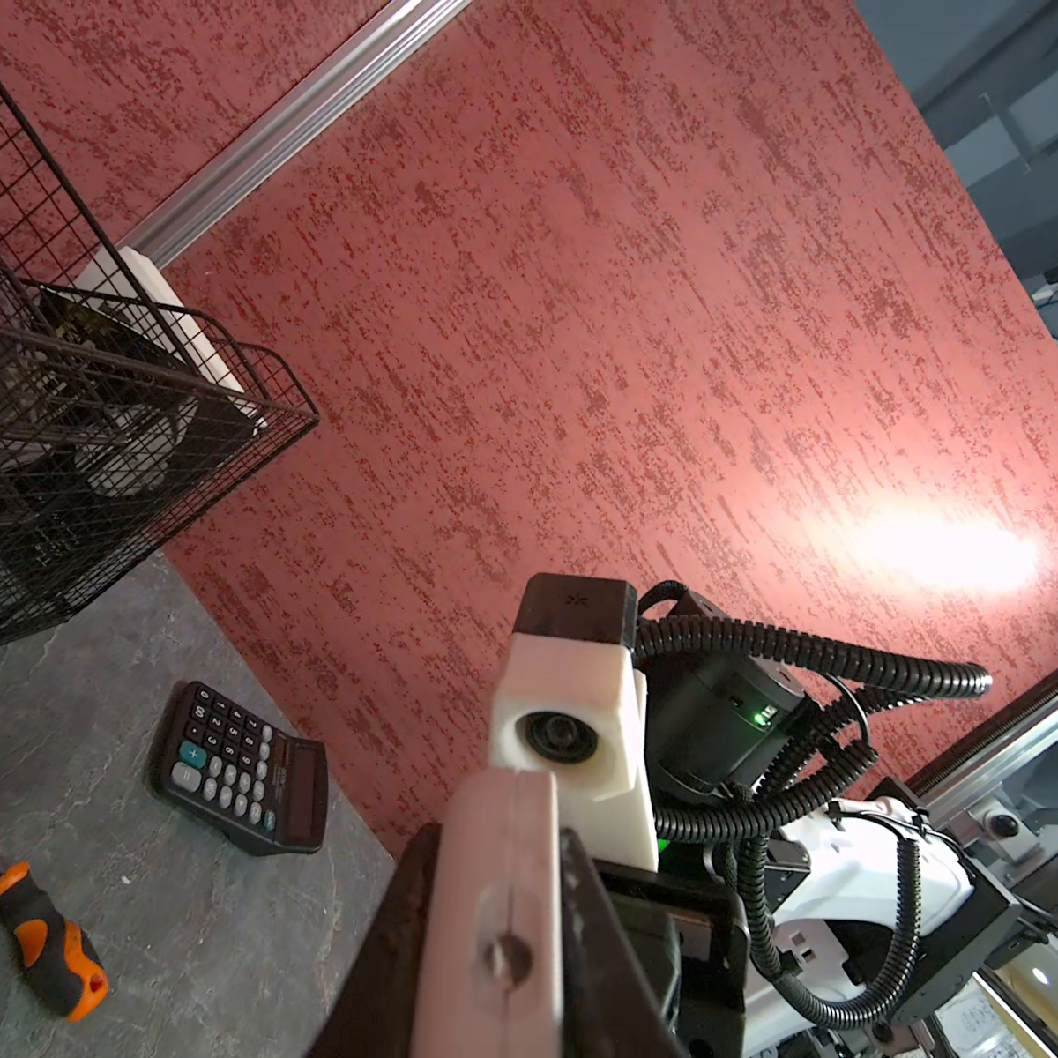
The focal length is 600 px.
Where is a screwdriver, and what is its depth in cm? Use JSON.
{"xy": [66, 975], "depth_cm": 29.7}
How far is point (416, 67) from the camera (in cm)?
64.8
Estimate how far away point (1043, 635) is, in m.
0.715
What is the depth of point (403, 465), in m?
0.691
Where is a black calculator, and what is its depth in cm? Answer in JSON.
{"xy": [236, 769], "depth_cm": 49.8}
